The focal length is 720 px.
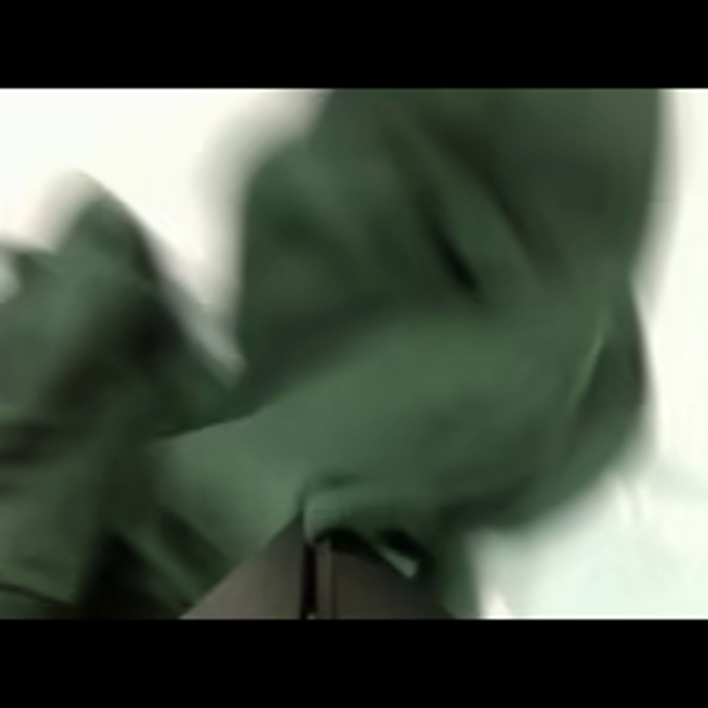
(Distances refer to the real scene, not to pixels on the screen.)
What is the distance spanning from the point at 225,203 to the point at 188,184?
0.030 metres

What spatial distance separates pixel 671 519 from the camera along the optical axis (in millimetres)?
223

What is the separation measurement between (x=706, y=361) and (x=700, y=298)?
0.71 inches

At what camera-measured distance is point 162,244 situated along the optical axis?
1.191 ft

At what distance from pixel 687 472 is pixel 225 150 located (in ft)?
0.730

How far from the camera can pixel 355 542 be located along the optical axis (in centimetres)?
17.4

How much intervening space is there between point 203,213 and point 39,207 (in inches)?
6.27

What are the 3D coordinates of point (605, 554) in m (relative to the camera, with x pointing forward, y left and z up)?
(0.240, -0.098, -0.053)

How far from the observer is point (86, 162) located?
15.30 inches

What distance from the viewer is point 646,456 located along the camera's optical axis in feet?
0.733

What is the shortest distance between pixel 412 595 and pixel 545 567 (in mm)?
130

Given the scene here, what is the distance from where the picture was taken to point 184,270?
35.4 centimetres

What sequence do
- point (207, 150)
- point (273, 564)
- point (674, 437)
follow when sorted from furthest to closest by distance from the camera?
point (207, 150) > point (674, 437) > point (273, 564)

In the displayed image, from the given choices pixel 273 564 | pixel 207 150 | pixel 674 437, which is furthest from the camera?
pixel 207 150

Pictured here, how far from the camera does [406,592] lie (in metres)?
0.142

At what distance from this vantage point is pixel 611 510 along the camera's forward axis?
23.4cm

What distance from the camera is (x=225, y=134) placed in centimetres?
31.6

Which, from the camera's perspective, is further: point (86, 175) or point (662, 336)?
point (86, 175)

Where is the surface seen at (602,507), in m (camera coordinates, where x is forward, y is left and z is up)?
(0.236, -0.096, -0.037)

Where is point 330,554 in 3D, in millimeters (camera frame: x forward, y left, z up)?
(167, -5, -37)

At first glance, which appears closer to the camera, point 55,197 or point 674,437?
point 674,437

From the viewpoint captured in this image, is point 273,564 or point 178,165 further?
point 178,165

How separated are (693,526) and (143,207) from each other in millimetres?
284
